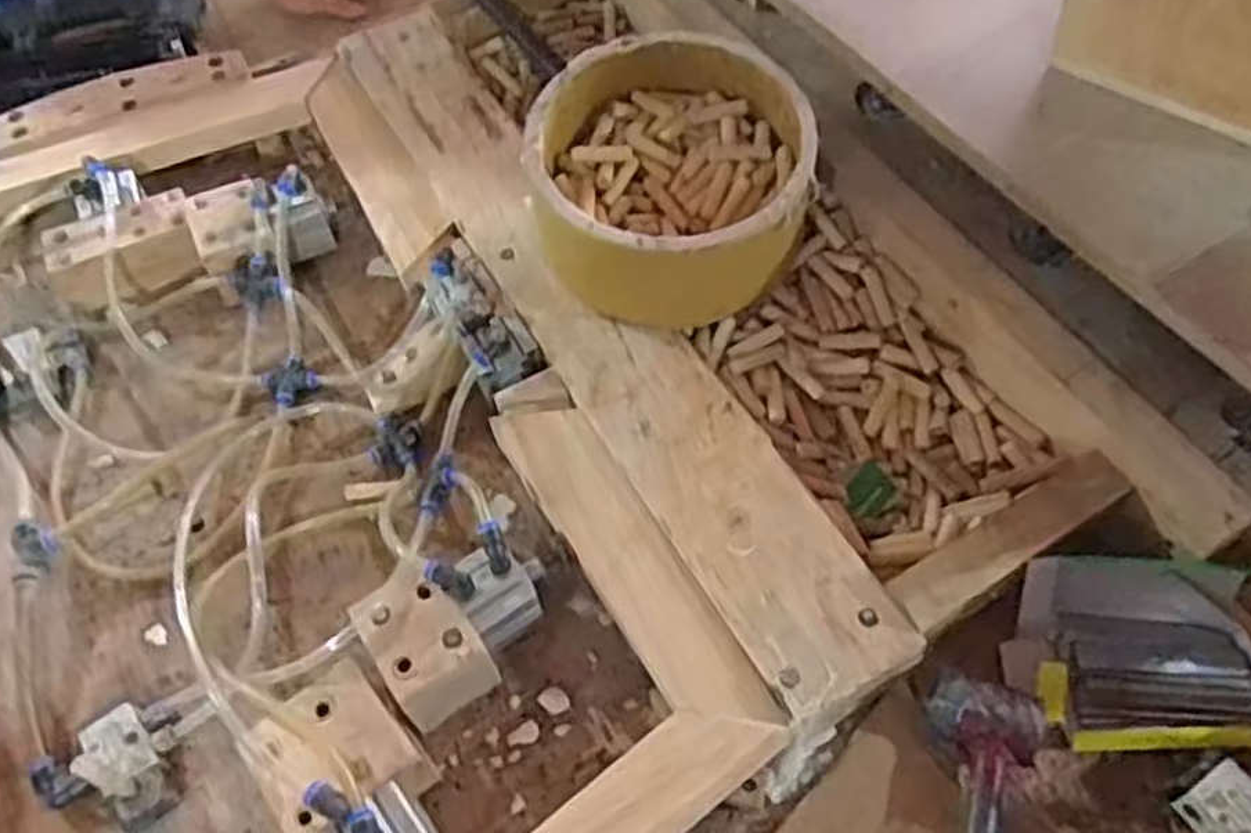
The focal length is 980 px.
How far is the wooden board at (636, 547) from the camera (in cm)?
69.6
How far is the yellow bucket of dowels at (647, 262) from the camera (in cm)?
78.0
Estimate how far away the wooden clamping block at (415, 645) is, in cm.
65.3
